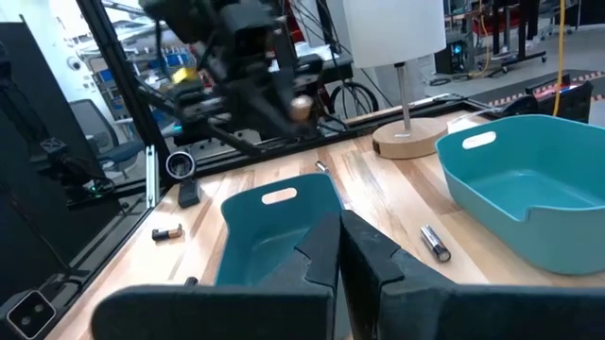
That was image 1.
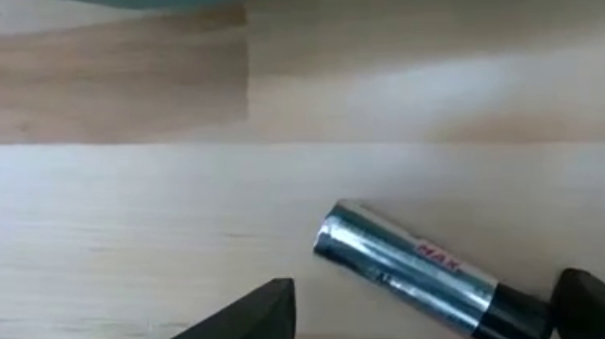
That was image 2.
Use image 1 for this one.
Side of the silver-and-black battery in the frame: right.
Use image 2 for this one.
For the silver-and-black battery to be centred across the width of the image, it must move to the left.
